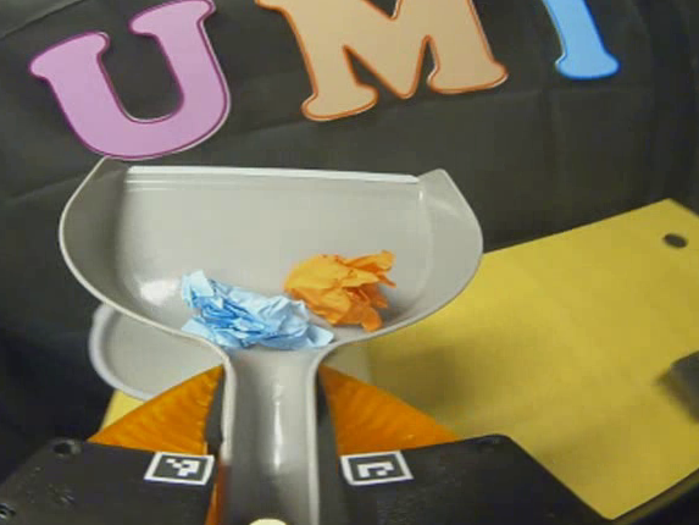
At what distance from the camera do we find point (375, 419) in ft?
0.333

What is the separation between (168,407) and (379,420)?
60mm

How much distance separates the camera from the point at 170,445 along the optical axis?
0.261ft

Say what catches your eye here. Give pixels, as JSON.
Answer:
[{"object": "dustpan", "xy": [268, 236]}, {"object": "garbage bin", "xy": [134, 363]}]

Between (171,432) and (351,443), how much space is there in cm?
4.6

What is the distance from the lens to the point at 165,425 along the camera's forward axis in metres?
0.088

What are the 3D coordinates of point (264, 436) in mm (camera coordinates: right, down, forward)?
(-23, 59, 103)

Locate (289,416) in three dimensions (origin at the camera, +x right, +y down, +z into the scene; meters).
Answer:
(-0.016, 0.052, 0.107)

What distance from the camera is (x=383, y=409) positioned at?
0.107 meters

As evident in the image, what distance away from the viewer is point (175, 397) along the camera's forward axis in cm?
10.2

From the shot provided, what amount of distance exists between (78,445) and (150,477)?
22 mm

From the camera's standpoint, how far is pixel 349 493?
0.214 feet

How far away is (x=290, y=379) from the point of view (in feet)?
0.373

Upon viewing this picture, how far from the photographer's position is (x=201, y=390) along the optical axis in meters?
0.109
